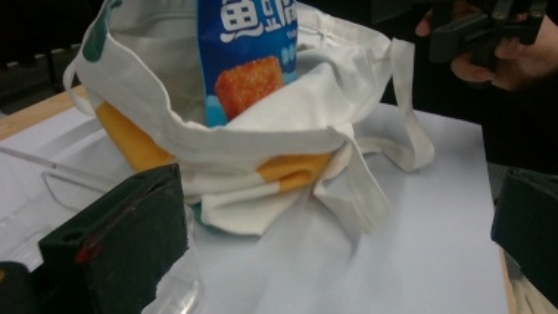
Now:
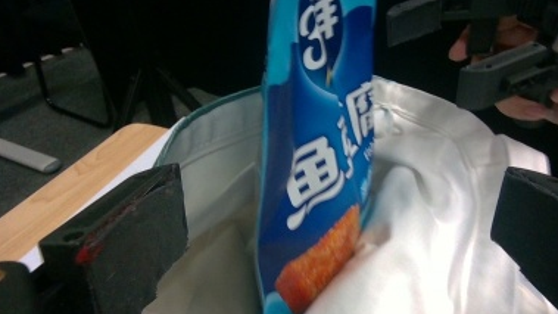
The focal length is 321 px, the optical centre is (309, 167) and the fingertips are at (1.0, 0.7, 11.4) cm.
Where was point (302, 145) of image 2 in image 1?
out of view
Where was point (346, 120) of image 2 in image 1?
out of view
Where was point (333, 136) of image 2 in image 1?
out of view
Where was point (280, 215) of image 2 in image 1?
[215, 27]
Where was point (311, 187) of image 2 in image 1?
[238, 23]
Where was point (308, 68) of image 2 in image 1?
out of view
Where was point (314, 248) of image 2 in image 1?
[241, 68]
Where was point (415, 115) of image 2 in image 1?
[344, 40]
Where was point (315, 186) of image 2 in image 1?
[241, 23]
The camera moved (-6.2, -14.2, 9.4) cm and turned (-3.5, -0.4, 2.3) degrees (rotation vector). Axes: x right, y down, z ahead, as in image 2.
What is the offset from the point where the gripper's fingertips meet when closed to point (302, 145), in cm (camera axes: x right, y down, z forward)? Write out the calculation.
In image 1: out of view, so can't triangulate
Depth ≈ 14.7 cm
Right of the camera = (x − centre x) × depth ÷ focal length = (302 − 309) × 14.7 ÷ 321 = -0.3 cm
Down from the camera = (y − centre y) × depth ÷ focal length = (145 − 167) × 14.7 ÷ 321 = -1.0 cm
Offset = (right, down, depth) − fingertips = (-0.3, -1.0, 14.7) − (1.0, 0.7, 11.4) = (-1.3, -1.7, 3.3) cm
Between the fingers? no
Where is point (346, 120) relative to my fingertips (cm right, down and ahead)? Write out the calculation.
In image 1: out of view, so can't triangulate
Depth ≈ 18.4 cm
Right of the camera = (x − centre x) × depth ÷ focal length = (346 − 309) × 18.4 ÷ 321 = 2.1 cm
Down from the camera = (y − centre y) × depth ÷ focal length = (120 − 167) × 18.4 ÷ 321 = -2.7 cm
Offset = (right, down, depth) − fingertips = (2.1, -2.7, 18.4) − (1.0, 0.7, 11.4) = (1.1, -3.4, 7.0) cm
Between the fingers? no
